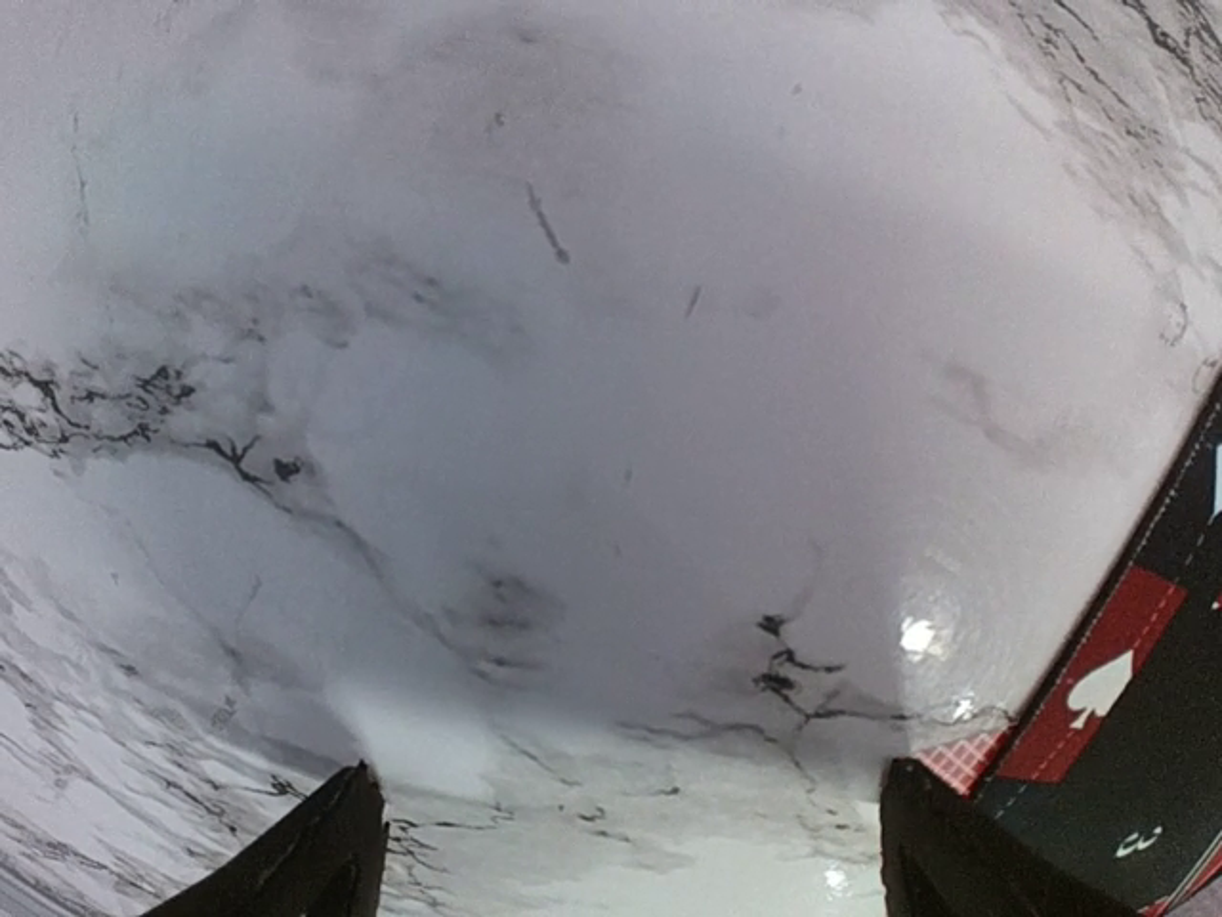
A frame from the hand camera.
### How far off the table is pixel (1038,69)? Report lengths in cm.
0.0 centimeters.

